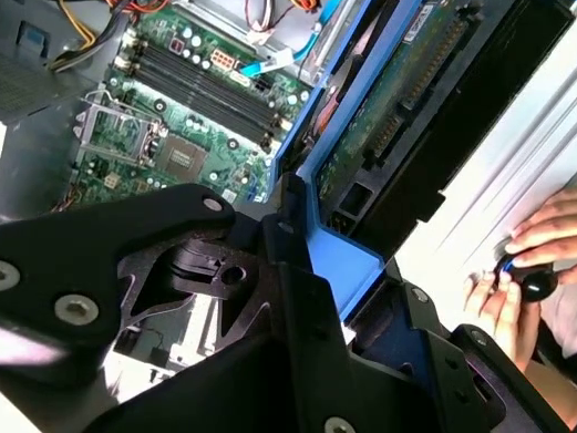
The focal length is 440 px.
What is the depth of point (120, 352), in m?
0.354
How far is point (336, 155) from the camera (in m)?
0.151
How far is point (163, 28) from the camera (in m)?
0.374
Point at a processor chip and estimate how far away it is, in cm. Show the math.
Pixel: (182, 158)
Endpoints: (162, 150), (200, 169)
Apparent span = √((200 − 162)² + (169 − 150)²) = 42 px
Actual span ≈ 4.1 cm
Depth = focal length × actual span ÷ apparent span = 440 × 4.1 ÷ 42 = 43.0 cm
